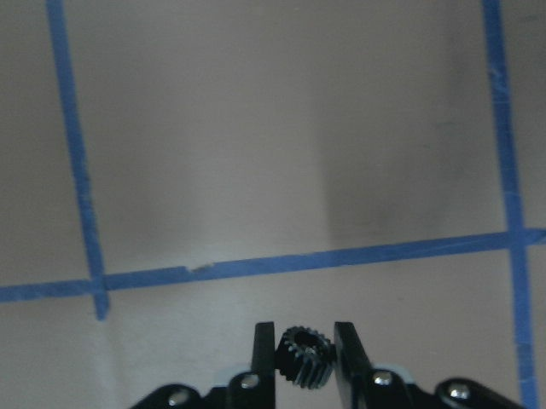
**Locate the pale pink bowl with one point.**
Can't see any pale pink bowl.

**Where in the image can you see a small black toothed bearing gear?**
(306, 353)

